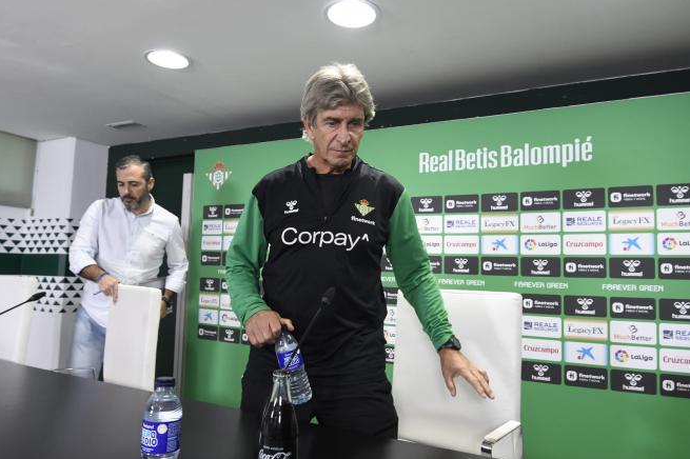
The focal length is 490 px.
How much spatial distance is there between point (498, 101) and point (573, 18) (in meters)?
0.91

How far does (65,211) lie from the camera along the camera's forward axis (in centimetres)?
449

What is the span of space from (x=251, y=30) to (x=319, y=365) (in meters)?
1.76

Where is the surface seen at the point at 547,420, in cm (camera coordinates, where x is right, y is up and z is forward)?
(106, -100, 258)

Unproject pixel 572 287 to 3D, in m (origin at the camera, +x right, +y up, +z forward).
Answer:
(1.19, -0.31, 2.58)

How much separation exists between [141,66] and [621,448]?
3256 millimetres

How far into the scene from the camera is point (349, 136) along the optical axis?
4.27 ft

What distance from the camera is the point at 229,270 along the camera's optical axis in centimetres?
140

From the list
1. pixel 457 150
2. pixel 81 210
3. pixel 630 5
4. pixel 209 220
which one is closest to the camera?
pixel 630 5

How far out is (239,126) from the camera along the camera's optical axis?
4033 millimetres

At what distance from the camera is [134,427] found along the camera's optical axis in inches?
42.5

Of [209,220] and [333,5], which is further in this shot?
[209,220]

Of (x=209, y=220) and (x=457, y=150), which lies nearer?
(x=457, y=150)

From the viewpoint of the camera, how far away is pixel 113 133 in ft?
14.1

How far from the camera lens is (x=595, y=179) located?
101 inches

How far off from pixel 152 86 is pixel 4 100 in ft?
4.05

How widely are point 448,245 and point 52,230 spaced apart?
371 centimetres

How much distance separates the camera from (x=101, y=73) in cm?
295

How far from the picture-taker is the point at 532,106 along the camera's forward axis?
9.82ft

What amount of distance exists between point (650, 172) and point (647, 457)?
1.38m

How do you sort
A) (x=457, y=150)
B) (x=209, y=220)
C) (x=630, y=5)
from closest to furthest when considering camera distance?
(x=630, y=5)
(x=457, y=150)
(x=209, y=220)

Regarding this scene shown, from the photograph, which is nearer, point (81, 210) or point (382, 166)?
point (382, 166)

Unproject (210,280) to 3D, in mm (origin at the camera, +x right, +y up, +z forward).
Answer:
(-1014, -384, 3710)
